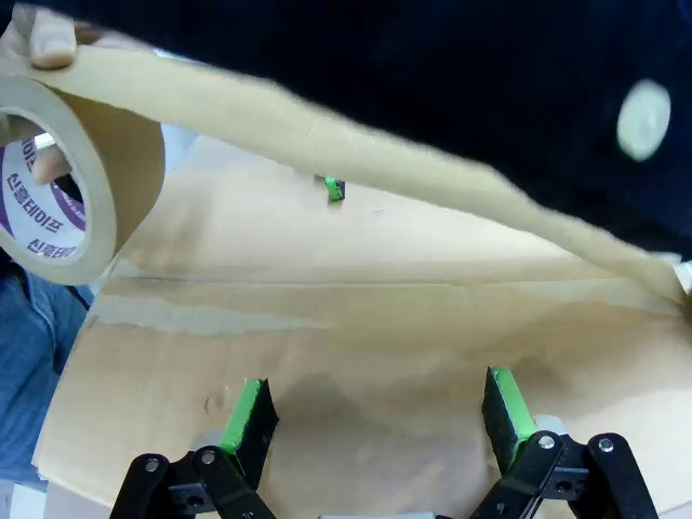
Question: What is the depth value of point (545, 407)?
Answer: 14.4 centimeters

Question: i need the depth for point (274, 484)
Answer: 13.7 centimeters

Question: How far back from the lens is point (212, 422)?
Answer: 15.5 centimeters

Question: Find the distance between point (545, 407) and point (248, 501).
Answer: 12.5 centimeters

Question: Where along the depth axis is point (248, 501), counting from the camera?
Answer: 8.1 centimeters

